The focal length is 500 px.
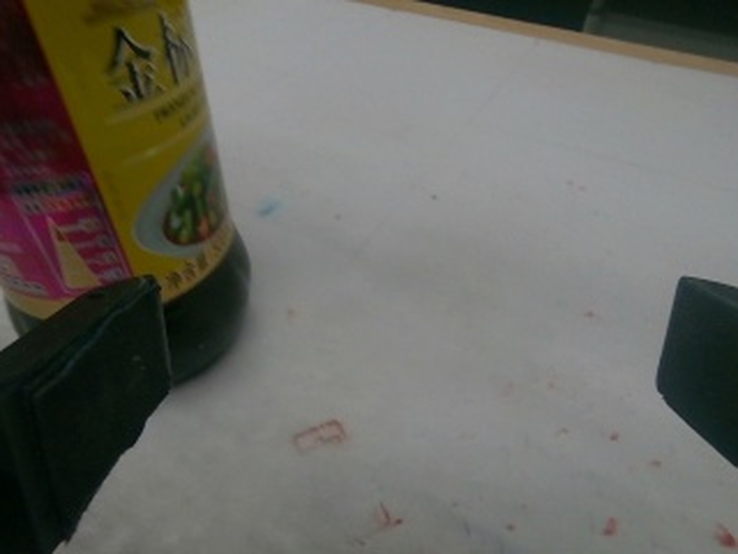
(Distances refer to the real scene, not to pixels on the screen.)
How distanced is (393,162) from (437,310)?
9.5cm

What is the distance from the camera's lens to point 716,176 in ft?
0.801

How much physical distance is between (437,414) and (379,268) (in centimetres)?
6.1

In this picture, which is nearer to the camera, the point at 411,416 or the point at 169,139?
the point at 169,139

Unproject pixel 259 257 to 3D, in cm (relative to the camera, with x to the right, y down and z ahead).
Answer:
(-4.1, -0.7, 18.4)

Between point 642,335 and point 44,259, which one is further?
point 642,335

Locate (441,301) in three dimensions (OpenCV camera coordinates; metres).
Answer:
(0.025, 0.008, 0.173)

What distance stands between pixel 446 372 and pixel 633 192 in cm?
14.2

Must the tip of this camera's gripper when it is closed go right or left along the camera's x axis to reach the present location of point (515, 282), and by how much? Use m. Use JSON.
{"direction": "right", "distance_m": 0.045}

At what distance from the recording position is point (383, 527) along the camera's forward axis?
0.387 feet

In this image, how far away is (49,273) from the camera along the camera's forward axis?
0.104 metres

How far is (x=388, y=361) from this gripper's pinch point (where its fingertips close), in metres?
0.048

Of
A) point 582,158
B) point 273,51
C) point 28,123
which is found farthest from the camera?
point 273,51

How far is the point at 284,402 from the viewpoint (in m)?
0.141

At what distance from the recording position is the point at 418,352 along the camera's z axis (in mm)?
157

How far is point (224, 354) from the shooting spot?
152mm

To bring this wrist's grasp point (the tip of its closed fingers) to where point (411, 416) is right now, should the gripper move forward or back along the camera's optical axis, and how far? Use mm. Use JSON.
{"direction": "forward", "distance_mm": 29}

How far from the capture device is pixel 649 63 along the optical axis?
35.0 centimetres

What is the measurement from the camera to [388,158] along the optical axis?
0.240 metres

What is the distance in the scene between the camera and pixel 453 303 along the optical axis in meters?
0.172

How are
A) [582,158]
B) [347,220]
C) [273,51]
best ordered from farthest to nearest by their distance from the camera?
[273,51], [582,158], [347,220]

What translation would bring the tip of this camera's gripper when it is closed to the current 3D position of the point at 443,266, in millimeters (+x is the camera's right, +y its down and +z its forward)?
(20, -7, 76)

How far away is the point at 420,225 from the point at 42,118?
142mm

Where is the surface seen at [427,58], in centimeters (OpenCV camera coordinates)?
(4.0, -14.7, 33.4)

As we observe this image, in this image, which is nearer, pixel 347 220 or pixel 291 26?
pixel 347 220

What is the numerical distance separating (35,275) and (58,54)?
0.049 meters

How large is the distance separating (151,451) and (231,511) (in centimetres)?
2.8
